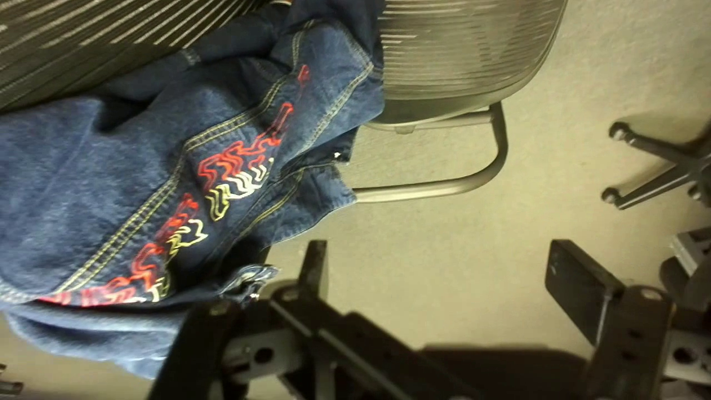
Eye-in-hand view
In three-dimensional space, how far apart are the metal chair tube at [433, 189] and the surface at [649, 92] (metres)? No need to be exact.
1.1
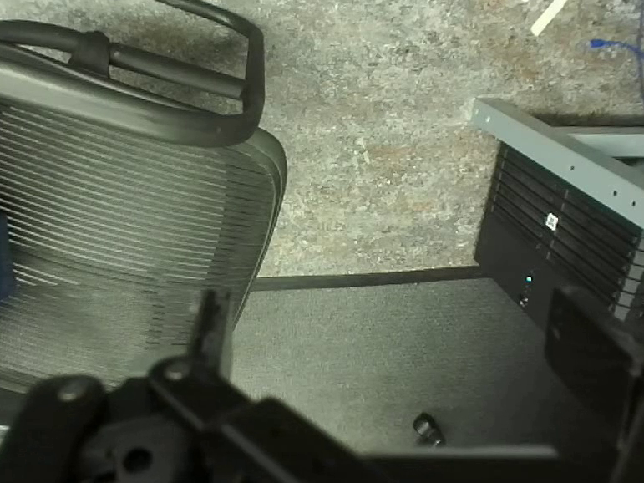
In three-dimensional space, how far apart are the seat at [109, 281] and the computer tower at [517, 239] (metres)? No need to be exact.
0.9
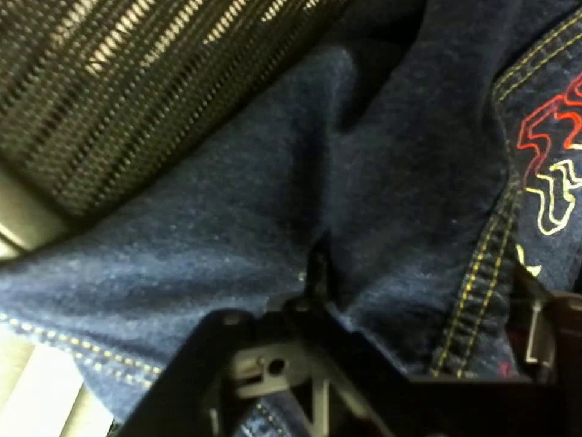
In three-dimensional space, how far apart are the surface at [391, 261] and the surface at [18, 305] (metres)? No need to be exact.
0.1
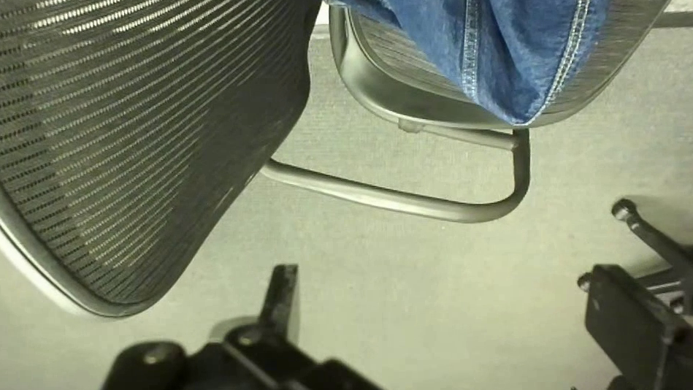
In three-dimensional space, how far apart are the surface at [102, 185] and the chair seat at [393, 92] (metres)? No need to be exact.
0.5
